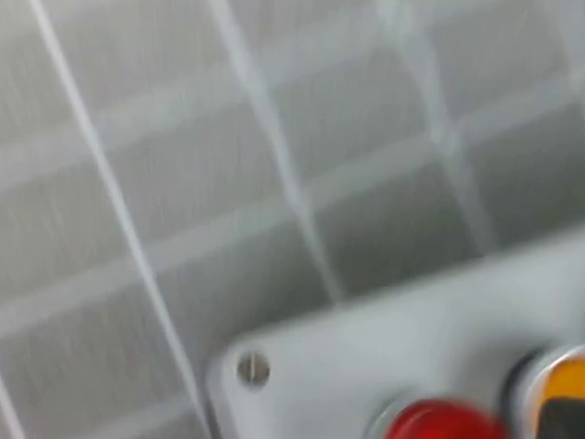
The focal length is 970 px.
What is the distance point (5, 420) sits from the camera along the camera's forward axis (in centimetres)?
26.5

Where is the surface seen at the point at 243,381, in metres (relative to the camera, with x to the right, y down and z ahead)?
(-0.011, 0.035, 0.209)

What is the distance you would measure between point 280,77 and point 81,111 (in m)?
0.061

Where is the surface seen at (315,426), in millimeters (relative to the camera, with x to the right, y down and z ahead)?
(5, 45, 209)

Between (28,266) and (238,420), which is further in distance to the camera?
(28,266)

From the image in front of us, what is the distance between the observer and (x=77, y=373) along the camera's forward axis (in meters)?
0.271

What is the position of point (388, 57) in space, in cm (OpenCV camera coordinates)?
(2.9, -5.0, 30.4)

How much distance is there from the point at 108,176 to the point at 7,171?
0.094ft

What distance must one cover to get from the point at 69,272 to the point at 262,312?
0.057m

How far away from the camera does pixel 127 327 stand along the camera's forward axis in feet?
0.903

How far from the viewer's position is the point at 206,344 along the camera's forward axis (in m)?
0.277

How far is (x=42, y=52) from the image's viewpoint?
0.286 meters

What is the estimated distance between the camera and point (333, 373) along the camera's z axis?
8.30 inches

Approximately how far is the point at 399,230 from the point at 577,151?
61 mm

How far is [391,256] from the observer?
0.291m

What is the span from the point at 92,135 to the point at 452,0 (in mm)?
120

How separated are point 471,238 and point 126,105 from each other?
0.110m

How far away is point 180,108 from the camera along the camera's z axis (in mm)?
290

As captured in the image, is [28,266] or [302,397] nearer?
[302,397]

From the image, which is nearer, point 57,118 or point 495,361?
point 495,361

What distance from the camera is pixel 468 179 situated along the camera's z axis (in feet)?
0.980
